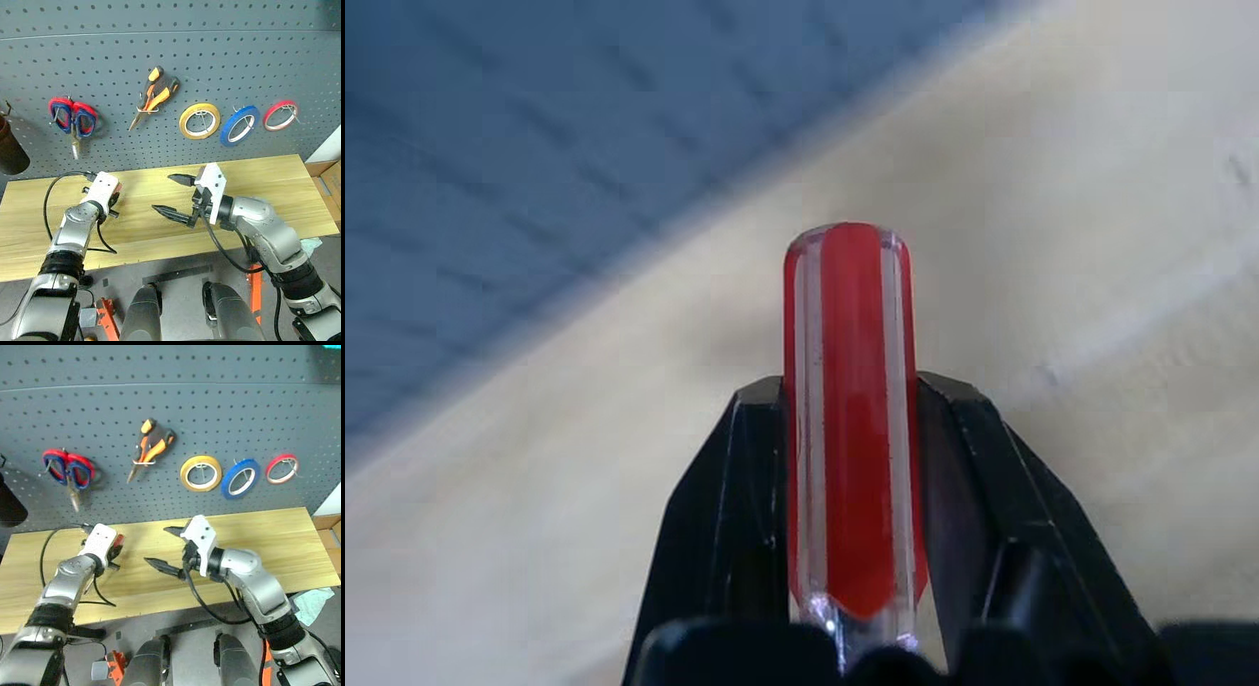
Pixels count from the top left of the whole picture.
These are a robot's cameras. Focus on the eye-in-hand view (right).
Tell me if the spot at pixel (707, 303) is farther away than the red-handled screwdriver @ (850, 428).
Yes

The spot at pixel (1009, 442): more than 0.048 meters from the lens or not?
Yes

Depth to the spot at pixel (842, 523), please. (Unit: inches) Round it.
About 3 inches

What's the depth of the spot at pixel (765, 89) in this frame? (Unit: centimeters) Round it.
About 15 centimeters

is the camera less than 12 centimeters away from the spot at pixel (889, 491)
Yes

